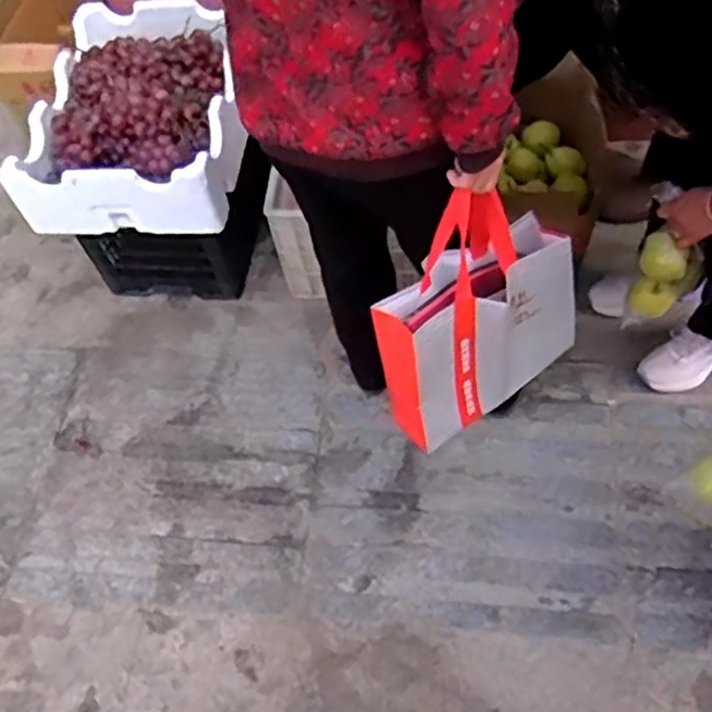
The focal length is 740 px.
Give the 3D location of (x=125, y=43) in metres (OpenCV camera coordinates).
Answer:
(-0.576, -0.783, 1.852)

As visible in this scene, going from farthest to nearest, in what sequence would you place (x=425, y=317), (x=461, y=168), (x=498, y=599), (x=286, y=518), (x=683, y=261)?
(x=286, y=518), (x=498, y=599), (x=683, y=261), (x=425, y=317), (x=461, y=168)

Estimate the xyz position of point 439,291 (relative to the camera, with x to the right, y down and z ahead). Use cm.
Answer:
(12.9, -10.1, 115.1)

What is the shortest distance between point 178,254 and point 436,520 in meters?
0.913

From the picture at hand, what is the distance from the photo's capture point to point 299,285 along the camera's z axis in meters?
1.832

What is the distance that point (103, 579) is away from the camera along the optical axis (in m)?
1.532

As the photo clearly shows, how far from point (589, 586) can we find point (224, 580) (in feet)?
2.333

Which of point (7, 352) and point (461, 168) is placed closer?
point (461, 168)

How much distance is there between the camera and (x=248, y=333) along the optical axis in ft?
6.001

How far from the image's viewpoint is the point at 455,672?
1.348m

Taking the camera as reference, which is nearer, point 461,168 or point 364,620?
point 461,168

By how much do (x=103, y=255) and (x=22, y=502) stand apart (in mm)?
629

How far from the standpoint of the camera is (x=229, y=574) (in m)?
1.503

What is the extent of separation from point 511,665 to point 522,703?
0.064 m

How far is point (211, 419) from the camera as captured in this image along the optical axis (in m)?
1.713

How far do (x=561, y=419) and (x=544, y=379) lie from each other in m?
0.111

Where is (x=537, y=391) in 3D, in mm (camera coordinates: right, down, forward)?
(404, 79, 1649)

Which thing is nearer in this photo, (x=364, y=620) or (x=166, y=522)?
(x=364, y=620)

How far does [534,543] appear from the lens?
1.435 m

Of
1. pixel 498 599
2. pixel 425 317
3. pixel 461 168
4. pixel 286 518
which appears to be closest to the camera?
pixel 461 168

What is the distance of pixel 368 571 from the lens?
4.807 ft

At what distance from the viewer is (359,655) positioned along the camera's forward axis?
138.7cm

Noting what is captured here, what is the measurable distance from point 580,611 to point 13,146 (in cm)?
230.1
